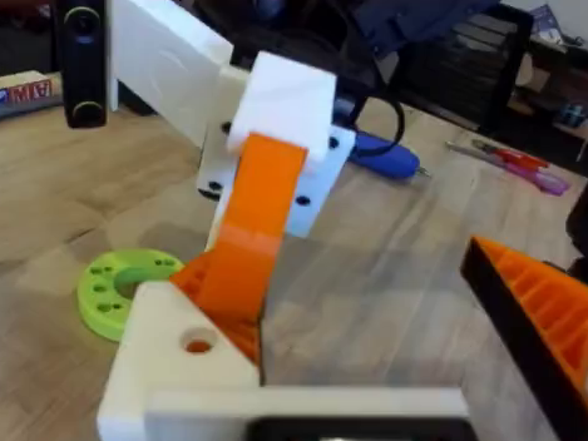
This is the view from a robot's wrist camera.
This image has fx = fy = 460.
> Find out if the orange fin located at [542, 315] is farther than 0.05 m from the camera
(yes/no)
Yes
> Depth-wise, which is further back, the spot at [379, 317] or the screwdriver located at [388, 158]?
The screwdriver located at [388, 158]
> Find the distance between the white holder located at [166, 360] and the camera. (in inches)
Approx. 4 in
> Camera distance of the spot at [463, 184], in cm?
Approx. 70 cm
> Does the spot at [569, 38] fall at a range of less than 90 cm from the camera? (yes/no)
No
